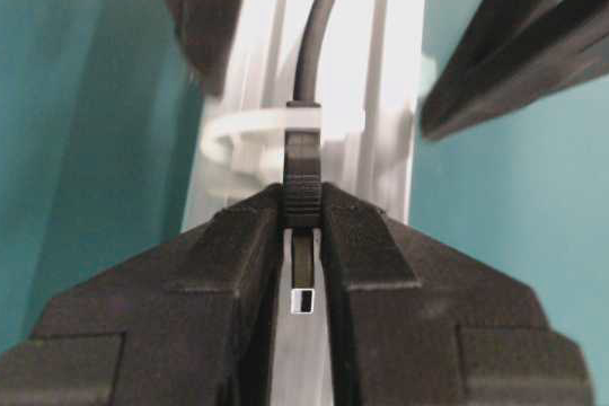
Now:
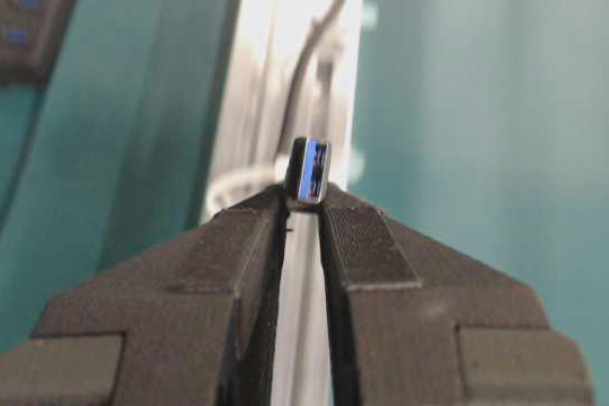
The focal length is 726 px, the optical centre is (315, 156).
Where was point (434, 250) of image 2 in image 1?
on the gripper
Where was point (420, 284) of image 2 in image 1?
on the gripper
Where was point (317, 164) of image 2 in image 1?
moved
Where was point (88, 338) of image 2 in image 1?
on the gripper
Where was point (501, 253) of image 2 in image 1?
out of view
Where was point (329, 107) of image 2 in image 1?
out of view
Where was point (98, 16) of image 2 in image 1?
out of view
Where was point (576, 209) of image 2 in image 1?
out of view
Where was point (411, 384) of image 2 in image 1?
on the gripper
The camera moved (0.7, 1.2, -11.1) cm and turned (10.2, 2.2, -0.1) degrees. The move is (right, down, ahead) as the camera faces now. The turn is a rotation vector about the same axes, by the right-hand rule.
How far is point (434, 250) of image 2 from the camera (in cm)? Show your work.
Same point in image 1: it moves with the camera, so can't triangulate
Depth by eye: about 10.3 cm
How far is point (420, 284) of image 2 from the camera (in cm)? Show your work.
Same point in image 1: it moves with the camera, so can't triangulate
Depth by eye: about 8.8 cm
